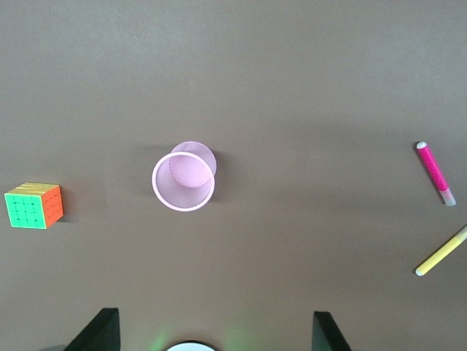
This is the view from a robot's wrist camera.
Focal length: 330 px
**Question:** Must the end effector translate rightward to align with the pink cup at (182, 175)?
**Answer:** No

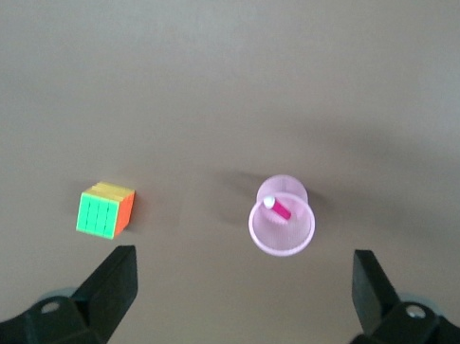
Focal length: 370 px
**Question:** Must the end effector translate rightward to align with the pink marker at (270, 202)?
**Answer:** Yes

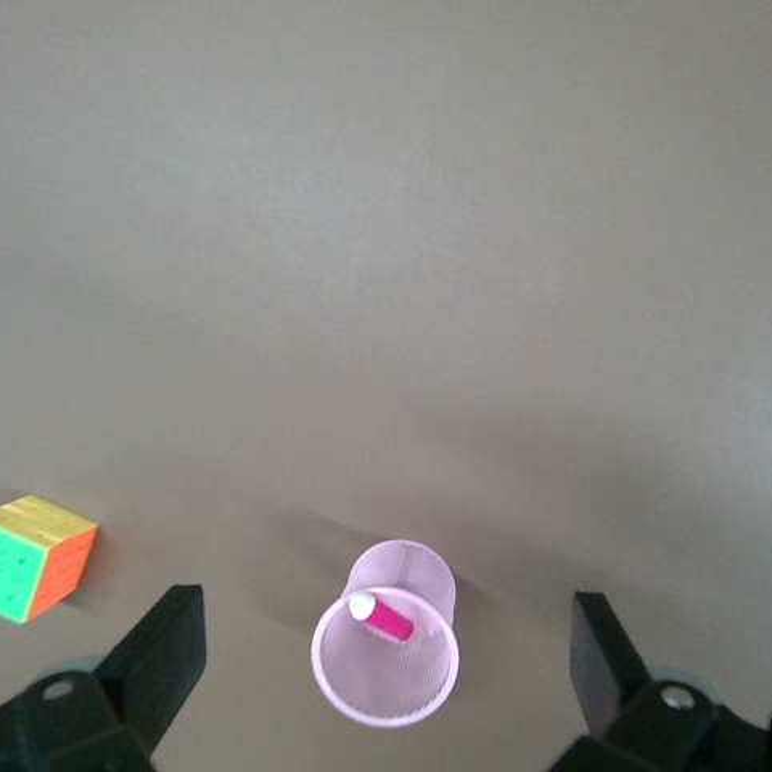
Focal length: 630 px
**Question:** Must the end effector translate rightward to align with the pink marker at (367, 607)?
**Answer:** No

